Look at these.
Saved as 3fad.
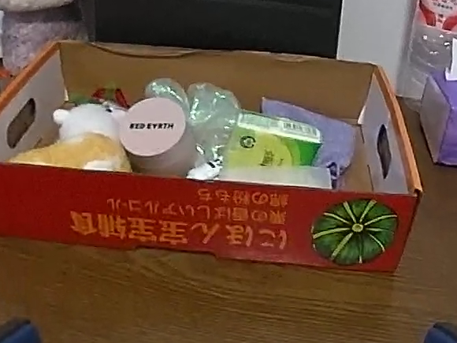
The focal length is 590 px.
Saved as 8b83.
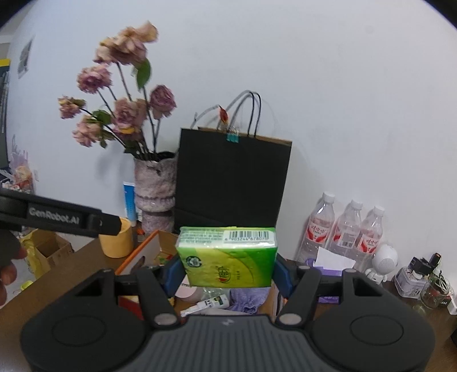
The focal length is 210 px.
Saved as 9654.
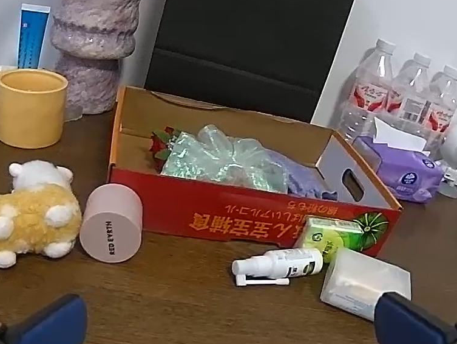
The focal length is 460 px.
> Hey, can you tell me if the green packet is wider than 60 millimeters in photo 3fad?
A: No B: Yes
A
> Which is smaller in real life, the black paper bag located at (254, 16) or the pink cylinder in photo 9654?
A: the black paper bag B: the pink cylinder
B
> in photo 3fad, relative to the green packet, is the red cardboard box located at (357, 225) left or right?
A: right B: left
A
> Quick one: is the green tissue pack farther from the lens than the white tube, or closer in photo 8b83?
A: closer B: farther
A
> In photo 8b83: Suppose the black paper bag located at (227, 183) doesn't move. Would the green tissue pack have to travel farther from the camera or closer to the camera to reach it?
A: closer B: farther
B
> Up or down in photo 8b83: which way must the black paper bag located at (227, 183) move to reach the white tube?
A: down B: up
A
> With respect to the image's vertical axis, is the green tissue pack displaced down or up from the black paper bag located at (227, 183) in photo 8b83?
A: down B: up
A
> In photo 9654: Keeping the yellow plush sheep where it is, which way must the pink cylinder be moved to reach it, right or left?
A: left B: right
A
